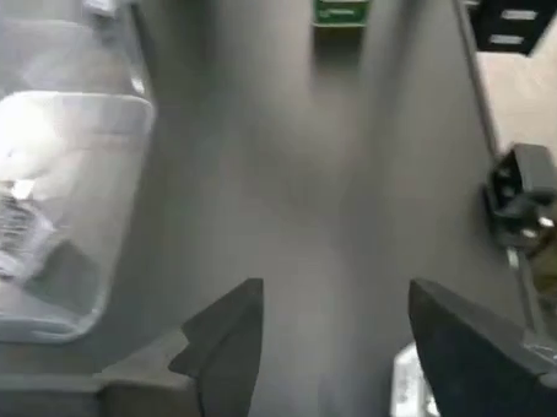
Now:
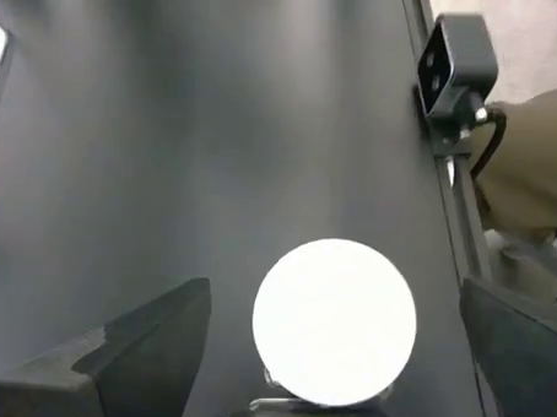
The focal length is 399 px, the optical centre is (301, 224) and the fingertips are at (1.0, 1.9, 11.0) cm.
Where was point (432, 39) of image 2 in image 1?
[507, 158]
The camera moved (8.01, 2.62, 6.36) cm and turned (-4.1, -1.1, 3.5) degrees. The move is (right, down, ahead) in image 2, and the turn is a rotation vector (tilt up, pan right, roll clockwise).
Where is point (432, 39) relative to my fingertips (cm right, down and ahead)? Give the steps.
Same point in image 1: (507, 158)
Lens distortion: small
Without the rotation = (507, 158) rotated by (4.1, 1.1, -3.5) degrees = (515, 114)
Shift in x = 515 - 432 = 83 px
Pixels from centre = 515 - 301 = 214 px
Depth = (focal length * move right - pixels from centre * move ahead) / shift = (399 * 8.01 - 214 * 6.36) / 83 = (3195.99 - 1361.04) / 83 = 1834.95 / 83 = 22.1 cm
Right of the camera = (x - centre x) * depth / focal length = (432 - 301) * 22.1 / 399 = 7.3 cm
Down from the camera = (y - centre y) * depth / focal length = (39 - 224) * 22.1 / 399 = -10.2 cm
From the fingertips = (right, down, depth) - fingertips = (7.3, -10.2, 22.1) - (1.0, 1.9, 11.0) = (6.3, -12.1, 11.1) cm
Between the fingers? no
